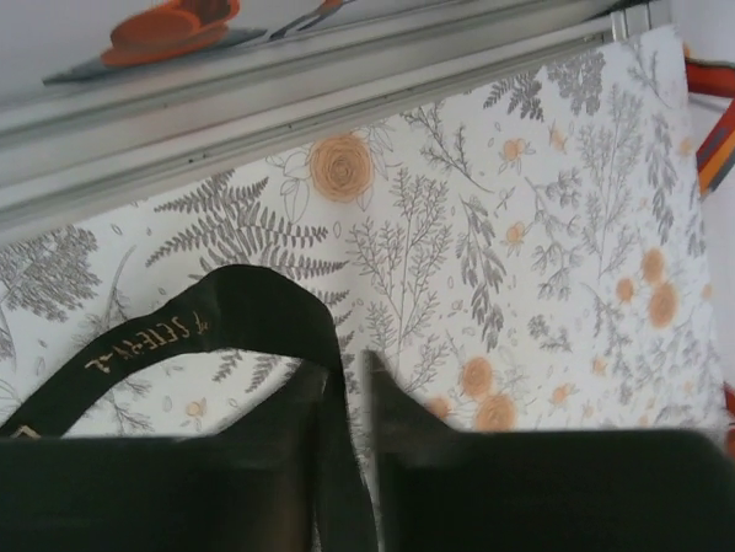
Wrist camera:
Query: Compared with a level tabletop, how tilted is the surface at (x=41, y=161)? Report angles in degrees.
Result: 29
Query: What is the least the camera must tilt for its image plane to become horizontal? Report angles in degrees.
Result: 28
